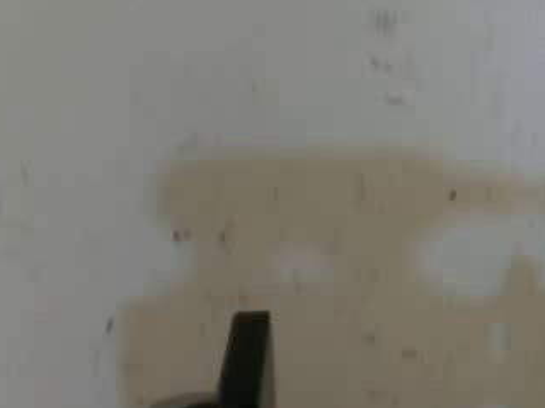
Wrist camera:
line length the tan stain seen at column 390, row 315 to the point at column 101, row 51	13 cm
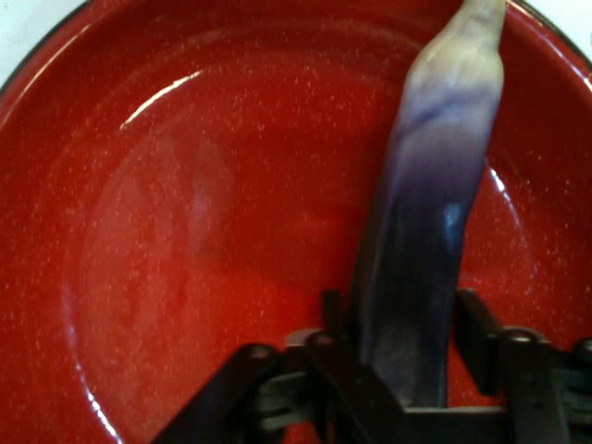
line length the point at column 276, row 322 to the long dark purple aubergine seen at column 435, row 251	7 cm
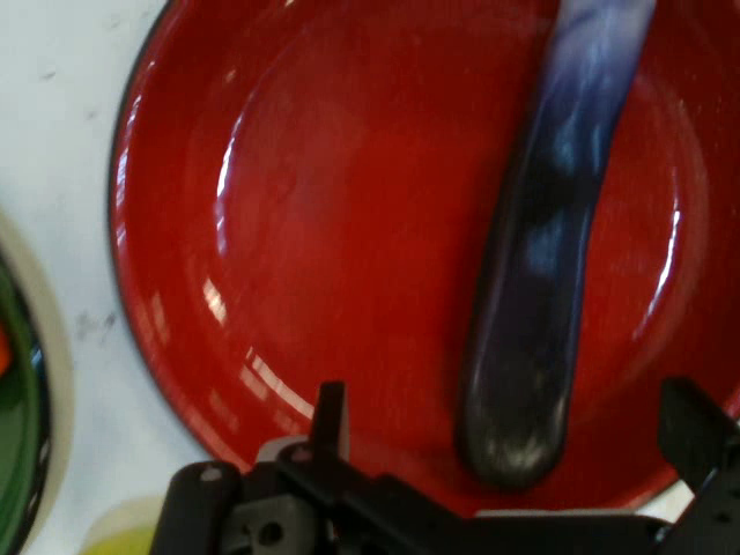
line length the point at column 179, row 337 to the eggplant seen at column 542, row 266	14 cm
